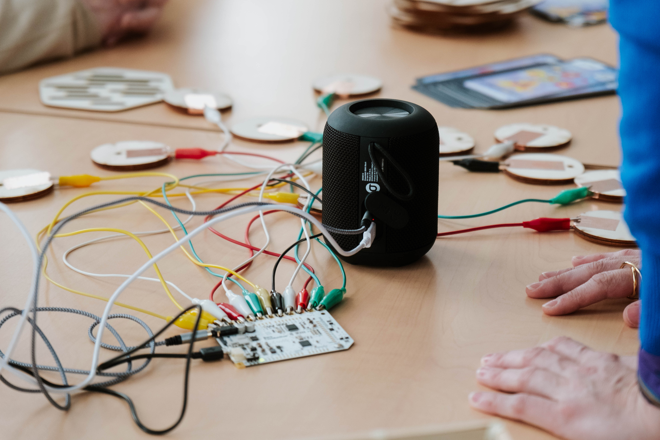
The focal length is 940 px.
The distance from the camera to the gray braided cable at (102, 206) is 66.9 centimetres.
